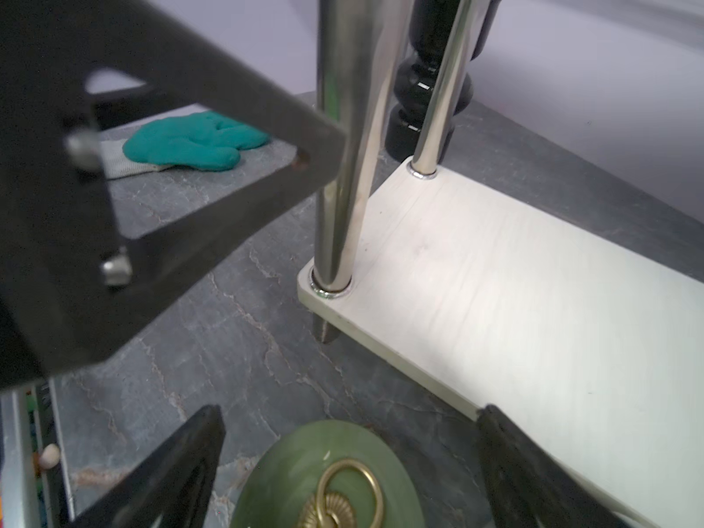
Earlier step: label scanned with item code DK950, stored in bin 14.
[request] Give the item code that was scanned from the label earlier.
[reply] DK950
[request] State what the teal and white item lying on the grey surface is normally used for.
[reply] It looks like a work glove, which is normally worn to protect the hand.
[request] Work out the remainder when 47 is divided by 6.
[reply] The remainder is 5.
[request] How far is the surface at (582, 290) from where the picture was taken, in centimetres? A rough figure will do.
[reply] approx. 22 centimetres
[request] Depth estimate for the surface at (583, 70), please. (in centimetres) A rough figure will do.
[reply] approx. 46 centimetres
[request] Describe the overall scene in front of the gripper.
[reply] A white shelf with shiny metal posts stands on a dark grey, veined surface, with a glossy black turned object behind it. A green lid with a brass-coloured ring sits between the gripper's fingers. A teal and white glove lies further back, near a pale wall.
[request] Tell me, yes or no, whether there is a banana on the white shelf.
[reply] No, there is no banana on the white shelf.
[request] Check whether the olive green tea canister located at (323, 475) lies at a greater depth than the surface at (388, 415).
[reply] nope
